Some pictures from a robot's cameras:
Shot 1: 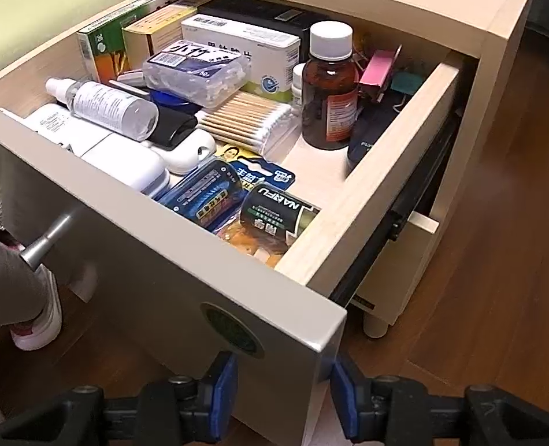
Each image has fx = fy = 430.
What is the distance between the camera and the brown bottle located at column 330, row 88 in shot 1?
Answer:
31.2 cm.
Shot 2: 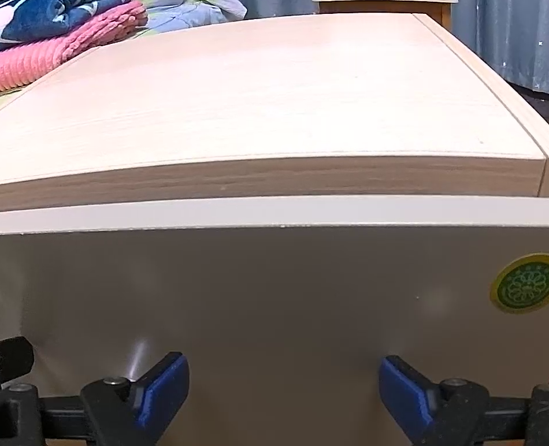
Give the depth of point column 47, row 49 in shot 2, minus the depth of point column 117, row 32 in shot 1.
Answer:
35.4 cm.
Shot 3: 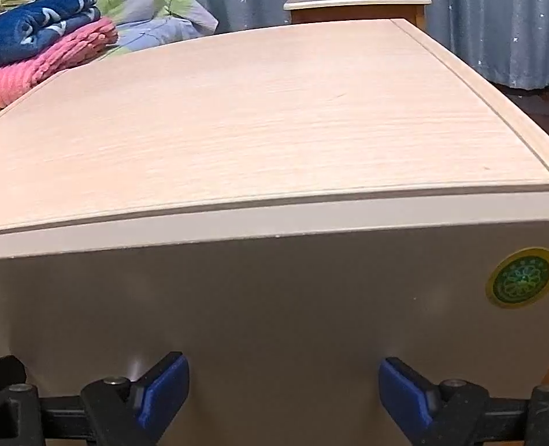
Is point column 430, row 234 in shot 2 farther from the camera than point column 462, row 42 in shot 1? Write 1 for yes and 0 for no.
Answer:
0
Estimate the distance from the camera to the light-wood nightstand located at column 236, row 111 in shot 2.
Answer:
20.8 cm.
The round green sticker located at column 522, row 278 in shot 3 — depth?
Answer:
11.7 cm.
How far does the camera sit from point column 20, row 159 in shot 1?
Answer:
16.0 cm.
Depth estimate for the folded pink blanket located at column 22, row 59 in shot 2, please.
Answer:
72.8 cm.
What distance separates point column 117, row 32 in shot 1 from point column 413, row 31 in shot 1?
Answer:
26.6 cm.
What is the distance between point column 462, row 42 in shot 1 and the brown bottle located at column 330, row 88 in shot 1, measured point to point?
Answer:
10.3 cm.
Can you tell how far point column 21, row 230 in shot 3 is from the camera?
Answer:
13.9 cm.
